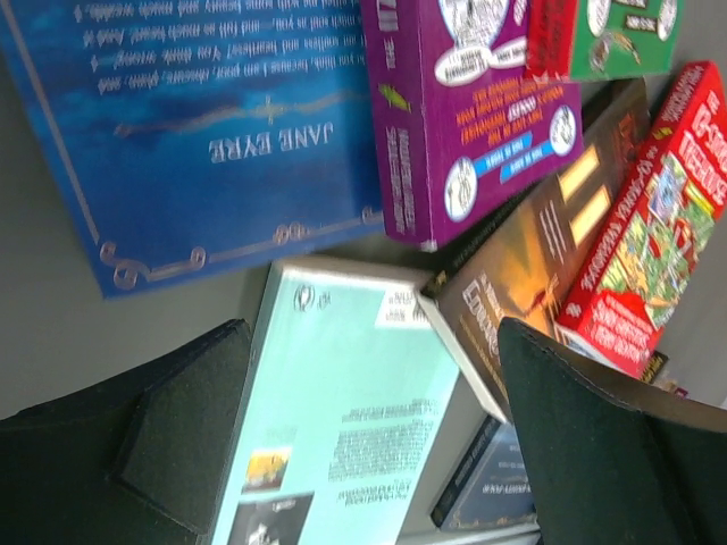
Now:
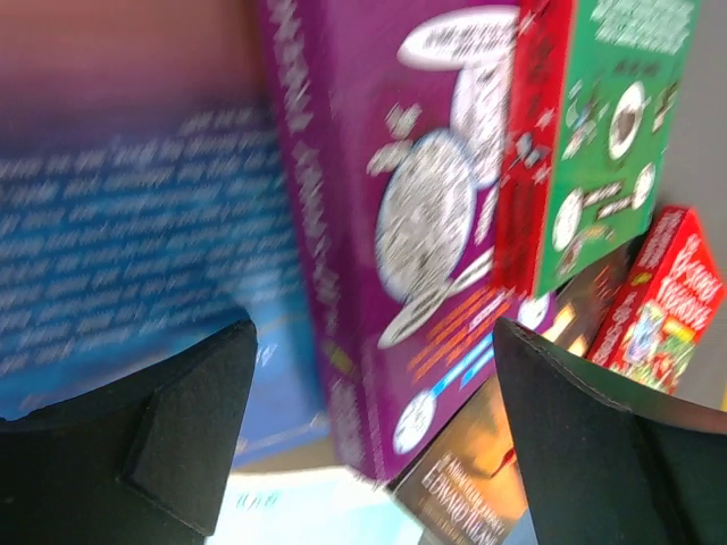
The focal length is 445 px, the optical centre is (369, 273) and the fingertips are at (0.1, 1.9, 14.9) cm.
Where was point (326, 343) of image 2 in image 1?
[383, 87]
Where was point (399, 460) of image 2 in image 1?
[448, 224]
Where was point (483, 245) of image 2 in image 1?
[520, 29]
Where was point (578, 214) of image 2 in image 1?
[609, 4]
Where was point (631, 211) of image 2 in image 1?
[656, 39]
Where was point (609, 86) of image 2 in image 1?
out of view
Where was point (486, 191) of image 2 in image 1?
out of view
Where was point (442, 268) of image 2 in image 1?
[486, 29]
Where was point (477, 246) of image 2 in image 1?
[515, 25]
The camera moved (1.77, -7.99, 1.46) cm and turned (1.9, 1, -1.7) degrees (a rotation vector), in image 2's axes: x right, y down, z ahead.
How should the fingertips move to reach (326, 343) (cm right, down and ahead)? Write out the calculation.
Same point in image 1: (383, 87)
Lens distortion: small
Corrected for the turn = (383, 87) rotated by (-1.9, -1, 1.7) degrees = (380, 105)
Parallax in y = 105 − 343 = -238 px
Pixels from centre = 105 − 273 = -168 px
Depth = (focal length × move down − pixels from centre × move ahead) ÷ parallax = (445 × (-7.99) − (-168) × 1.46) ÷ (-238) = (-3555.55 − (-245.28)) ÷ (-238) = -3310.27 ÷ (-238) = 13.9 cm
Right of the camera = (x − centre x) × depth ÷ focal length = (326 − 369) × 13.9 ÷ 445 = -1.3 cm
Down from the camera = (y − centre y) × depth ÷ focal length = (343 − 273) × 13.9 ÷ 445 = 2.2 cm
Offset = (right, down, depth) − fingertips = (-1.3, 2.2, 13.9) − (0.1, 1.9, 14.9) = (-1.4, 0.3, -1.0) cm
Would closing now pinch that exact spot? yes
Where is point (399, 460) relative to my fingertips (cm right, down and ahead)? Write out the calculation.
Same point in image 1: (448, 224)
Lens distortion: small
Corrected for the turn = (448, 224) rotated by (-1.9, -1, 1.7) degrees = (441, 241)
Parallax in y = 241 − 460 = -219 px
Pixels from centre = 241 − 273 = -32 px
Depth = (focal length × move down − pixels from centre × move ahead) ÷ parallax = (445 × (-7.99) − (-32) × 1.46) ÷ (-219) = (-3555.55 − (-46.72)) ÷ (-219) = -3508.83 ÷ (-219) = 16.0 cm
Right of the camera = (x − centre x) × depth ÷ focal length = (399 − 369) × 16.0 ÷ 445 = 1.1 cm
Down from the camera = (y − centre y) × depth ÷ focal length = (460 − 273) × 16.0 ÷ 445 = 6.7 cm
Offset = (right, down, depth) − fingertips = (1.1, 6.7, 16.0) − (0.1, 1.9, 14.9) = (1.0, 4.8, 1.1) cm
Would closing now pinch that exact spot? no
